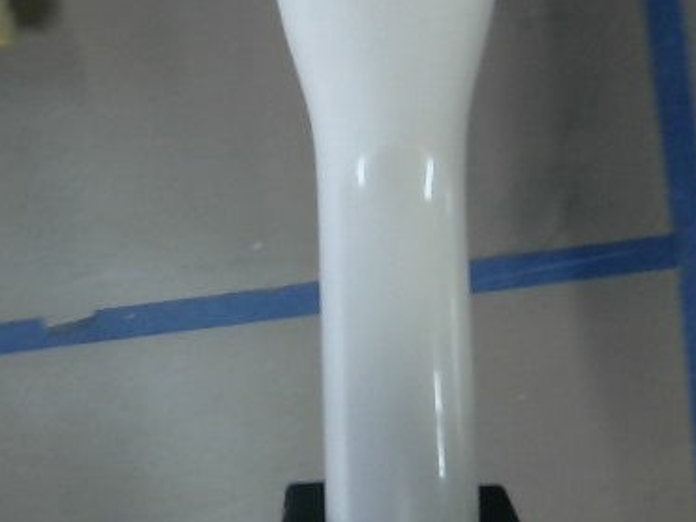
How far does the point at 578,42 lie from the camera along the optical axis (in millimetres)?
232

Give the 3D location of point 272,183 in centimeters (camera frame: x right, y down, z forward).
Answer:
(-2.1, -2.2, 24.7)

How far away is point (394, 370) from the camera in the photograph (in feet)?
0.421

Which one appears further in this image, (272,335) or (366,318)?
(272,335)

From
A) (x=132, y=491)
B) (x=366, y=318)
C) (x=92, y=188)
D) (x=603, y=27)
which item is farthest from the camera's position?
(x=132, y=491)

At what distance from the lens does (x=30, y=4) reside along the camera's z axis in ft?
0.791

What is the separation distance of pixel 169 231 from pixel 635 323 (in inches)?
5.37

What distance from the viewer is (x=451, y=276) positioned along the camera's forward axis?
0.131m

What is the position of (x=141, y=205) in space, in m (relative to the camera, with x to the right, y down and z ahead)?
(-0.060, -0.016, 0.252)

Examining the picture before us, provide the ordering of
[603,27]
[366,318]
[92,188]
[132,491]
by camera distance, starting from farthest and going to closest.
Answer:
[132,491]
[92,188]
[603,27]
[366,318]

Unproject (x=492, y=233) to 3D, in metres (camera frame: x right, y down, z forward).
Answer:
(0.041, -0.008, 0.246)

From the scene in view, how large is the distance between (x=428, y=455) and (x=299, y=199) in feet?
0.427

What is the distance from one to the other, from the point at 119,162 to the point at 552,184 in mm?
124

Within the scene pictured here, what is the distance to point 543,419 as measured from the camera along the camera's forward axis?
0.258 meters

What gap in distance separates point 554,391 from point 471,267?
44 millimetres

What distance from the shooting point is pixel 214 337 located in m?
0.260

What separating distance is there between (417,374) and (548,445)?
14.5 cm

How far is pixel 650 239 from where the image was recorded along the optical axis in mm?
243

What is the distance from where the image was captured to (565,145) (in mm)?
239

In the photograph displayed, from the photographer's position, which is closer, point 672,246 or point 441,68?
point 441,68

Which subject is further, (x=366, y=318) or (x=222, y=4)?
(x=222, y=4)

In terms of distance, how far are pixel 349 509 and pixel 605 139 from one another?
0.146m

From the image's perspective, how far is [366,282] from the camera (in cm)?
12.9
